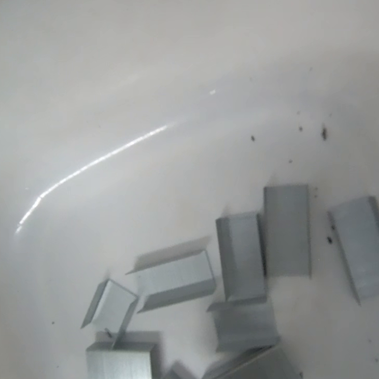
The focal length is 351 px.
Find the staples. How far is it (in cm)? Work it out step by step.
Pixel: (238, 257)
Edge pixels: (237, 214), (247, 302)
Span in the image = √((247 − 237)² + (302 − 214)²) = 89 px
Real span ≈ 2.6 cm
Distance = focal length × real span ÷ span in the image = 351 × 2.6 ÷ 89 = 10.3 cm
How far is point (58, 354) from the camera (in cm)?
12.3
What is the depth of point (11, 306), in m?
0.122
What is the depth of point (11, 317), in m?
0.122
